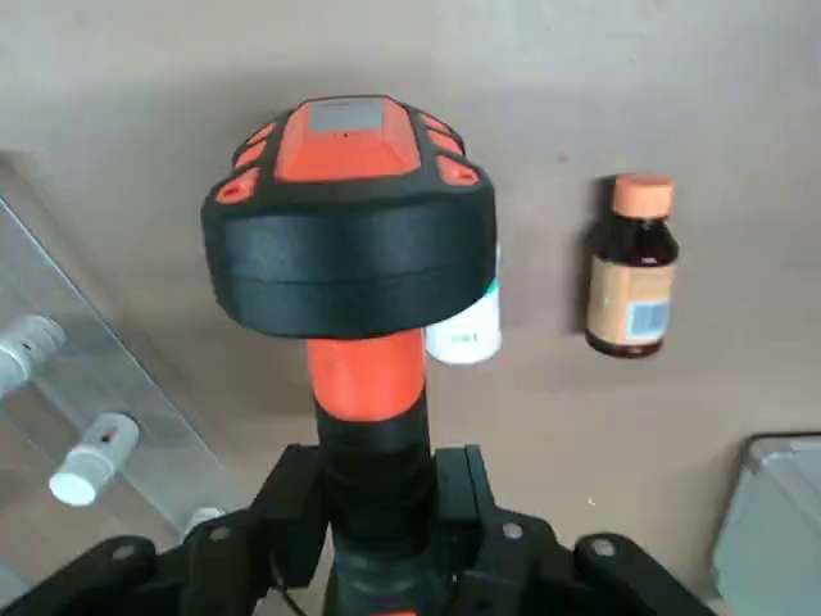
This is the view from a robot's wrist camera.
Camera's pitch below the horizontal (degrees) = 63
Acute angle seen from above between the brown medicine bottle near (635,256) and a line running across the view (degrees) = 88
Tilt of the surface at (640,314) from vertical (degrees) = 84
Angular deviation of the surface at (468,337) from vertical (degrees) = 86
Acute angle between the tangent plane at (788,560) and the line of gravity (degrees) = 1
